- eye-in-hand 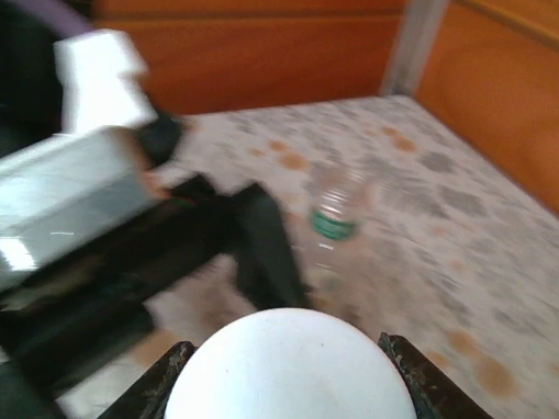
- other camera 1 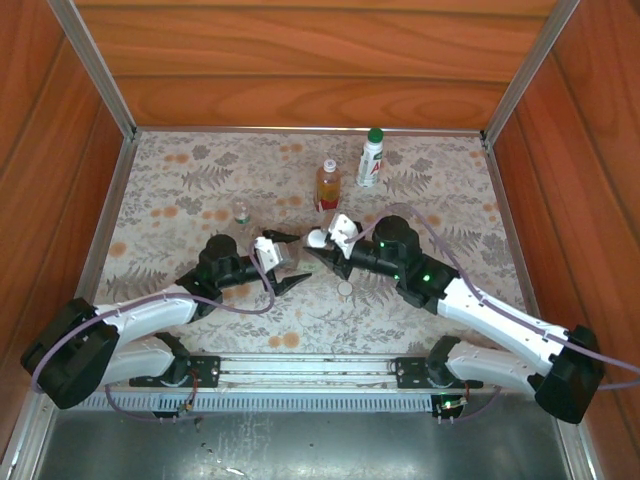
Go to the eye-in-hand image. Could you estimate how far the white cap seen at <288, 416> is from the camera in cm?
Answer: 6.6
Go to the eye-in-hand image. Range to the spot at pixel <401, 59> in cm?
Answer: 83.5
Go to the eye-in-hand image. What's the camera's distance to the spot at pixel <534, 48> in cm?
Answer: 62.5
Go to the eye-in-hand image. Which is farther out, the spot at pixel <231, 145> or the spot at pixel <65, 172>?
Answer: spot at pixel <231, 145>
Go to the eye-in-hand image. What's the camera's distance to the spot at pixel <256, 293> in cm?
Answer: 20.2
